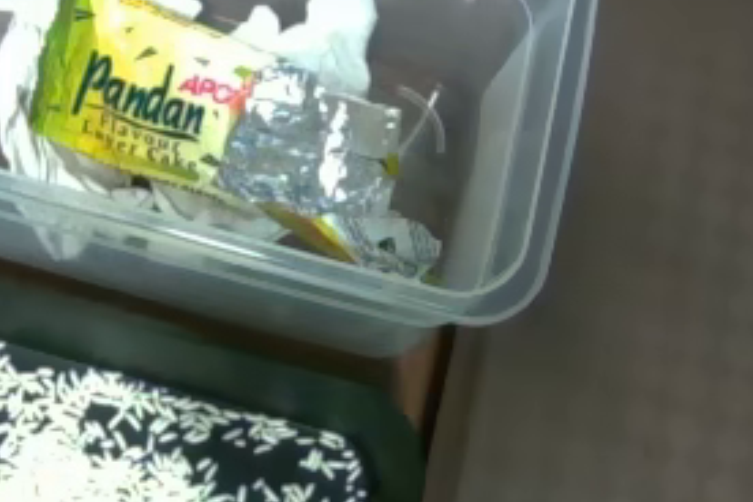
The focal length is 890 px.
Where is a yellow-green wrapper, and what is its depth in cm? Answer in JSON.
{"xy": [145, 77], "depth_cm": 27.9}
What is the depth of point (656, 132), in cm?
34.5
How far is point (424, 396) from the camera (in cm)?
30.4
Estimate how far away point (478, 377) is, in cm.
30.7
